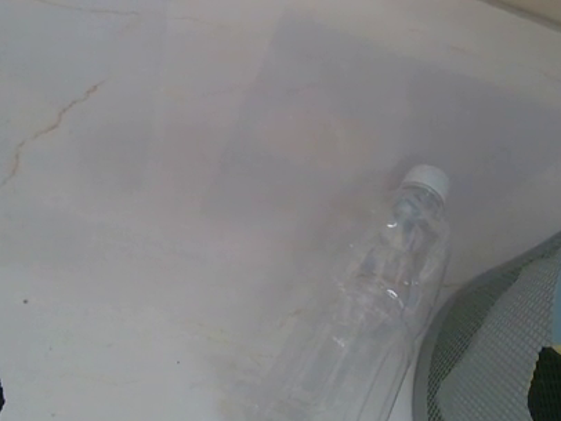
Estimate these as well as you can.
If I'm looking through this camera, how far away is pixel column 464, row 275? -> 36.9 cm
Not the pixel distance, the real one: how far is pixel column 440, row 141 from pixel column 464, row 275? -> 10.3 cm
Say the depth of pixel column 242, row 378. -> 30.1 cm
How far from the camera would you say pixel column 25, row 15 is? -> 34.9 cm
